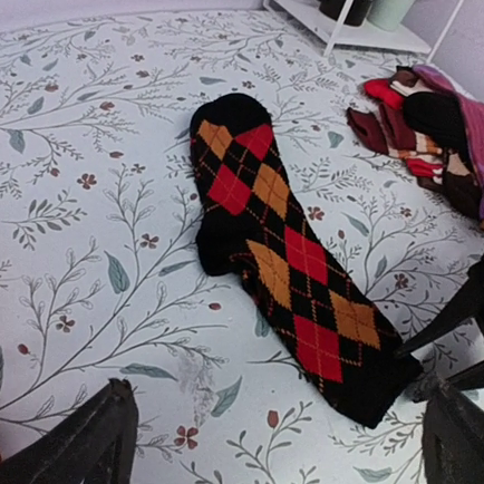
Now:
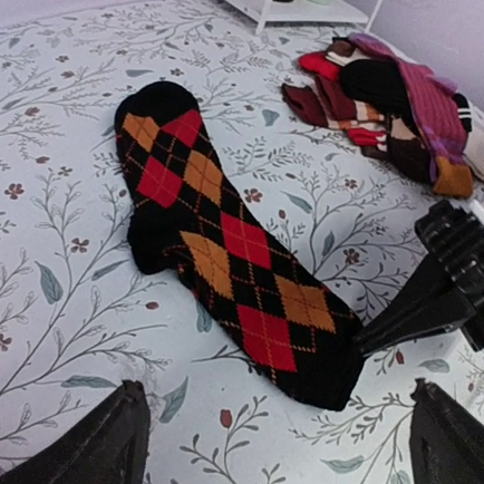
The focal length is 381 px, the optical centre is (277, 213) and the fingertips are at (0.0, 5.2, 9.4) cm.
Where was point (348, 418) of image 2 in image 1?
[382, 432]
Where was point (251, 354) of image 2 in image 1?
[302, 361]
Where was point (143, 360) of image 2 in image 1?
[201, 356]
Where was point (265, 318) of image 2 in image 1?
[319, 330]
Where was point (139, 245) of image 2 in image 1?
[207, 248]
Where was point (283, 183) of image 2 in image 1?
[344, 204]
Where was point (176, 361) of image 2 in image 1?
[233, 361]
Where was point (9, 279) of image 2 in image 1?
[77, 265]
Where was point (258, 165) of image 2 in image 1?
[321, 185]
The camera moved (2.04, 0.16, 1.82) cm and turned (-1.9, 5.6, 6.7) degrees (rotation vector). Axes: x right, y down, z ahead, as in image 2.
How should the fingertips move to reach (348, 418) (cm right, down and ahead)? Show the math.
Same point in image 1: (382, 432)
Lens distortion: too large to triangulate
Depth by eye ~ 21.6 cm
Right of the camera ~ 4.5 cm
Down from the camera ~ 13.1 cm
From the fingertips = (right, down, depth) - fingertips = (4.5, 13.1, 21.6) - (0.0, 5.2, 9.4) = (4.5, 7.9, 12.2) cm
Is that point where the fingertips would close? no
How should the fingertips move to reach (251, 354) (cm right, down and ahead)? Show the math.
Same point in image 1: (302, 361)
Lens distortion: too large to triangulate
Depth by eye ~ 22.3 cm
Right of the camera ~ -1.6 cm
Down from the camera ~ 8.6 cm
From the fingertips = (right, down, depth) - fingertips = (-1.6, 8.6, 22.3) - (0.0, 5.2, 9.4) = (-1.6, 3.4, 12.9) cm
Is that point where the fingertips would close? no
